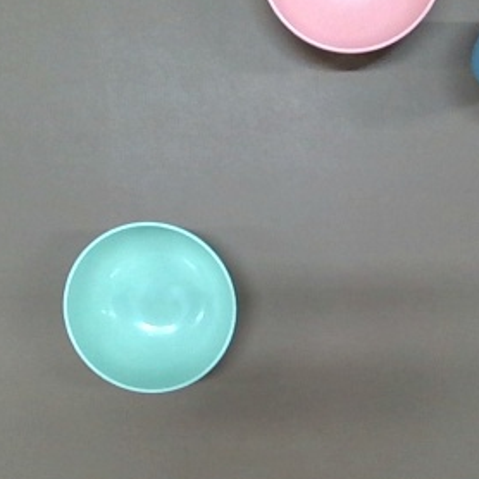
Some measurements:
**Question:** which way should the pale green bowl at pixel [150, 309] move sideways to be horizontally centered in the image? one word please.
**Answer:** right

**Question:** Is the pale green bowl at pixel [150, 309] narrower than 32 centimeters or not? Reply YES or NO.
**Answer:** YES

